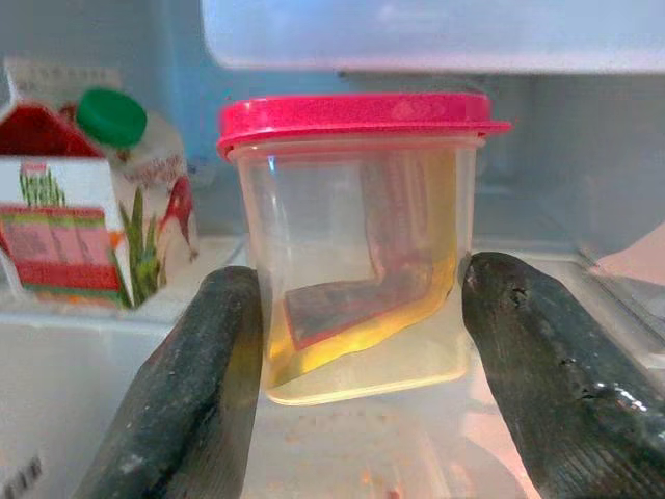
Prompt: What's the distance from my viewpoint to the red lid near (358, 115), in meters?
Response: approx. 0.080 meters

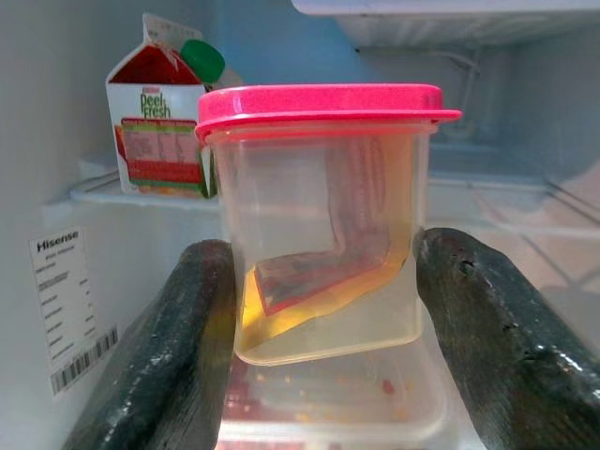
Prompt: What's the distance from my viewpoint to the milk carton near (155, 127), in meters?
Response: approx. 0.238 meters

